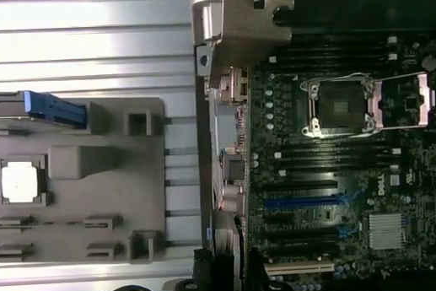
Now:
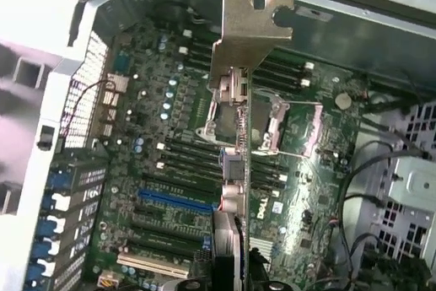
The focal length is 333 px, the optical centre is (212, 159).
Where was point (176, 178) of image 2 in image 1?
[295, 180]
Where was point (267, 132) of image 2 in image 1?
[367, 113]
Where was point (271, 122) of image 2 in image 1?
[368, 103]
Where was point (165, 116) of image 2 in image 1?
[271, 126]
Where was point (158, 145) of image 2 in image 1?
[276, 155]
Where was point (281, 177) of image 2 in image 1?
[394, 151]
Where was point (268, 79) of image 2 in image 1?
[354, 63]
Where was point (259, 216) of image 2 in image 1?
[380, 193]
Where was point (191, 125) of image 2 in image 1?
[295, 127]
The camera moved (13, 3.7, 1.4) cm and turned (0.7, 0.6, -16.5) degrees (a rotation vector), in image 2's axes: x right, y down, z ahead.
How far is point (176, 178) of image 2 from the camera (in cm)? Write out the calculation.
Match in image 1: (295, 180)
Lens distortion: small
With the camera's turn undone = (295, 180) rotated by (-0.7, -0.6, 16.5) degrees = (282, 206)
Disparity in x = 282 − 176 = 106 px
Pixels from centre = 282 − 212 = 70 px
Depth = (focal length × move right − pixels from centre × move ahead) ÷ disparity = (333 × 13 − 70 × 1.4) ÷ 106 = (4329 − 98) ÷ 106 = 4231 ÷ 106 = 39.9 cm
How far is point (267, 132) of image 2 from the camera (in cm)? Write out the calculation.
Match in image 1: (367, 113)
Lens distortion: small
With the camera's turn undone = (367, 113) rotated by (-0.7, -0.6, 16.5) degrees = (369, 162)
Disparity in x = 369 − 267 = 102 px
Pixels from centre = 369 − 212 = 157 px
Depth = (focal length × move right − pixels from centre × move ahead) ÷ disparity = (333 × 13 − 157 × 1.4) ÷ 102 = (4329 − 219.8) ÷ 102 = 4109.2 ÷ 102 = 40.3 cm
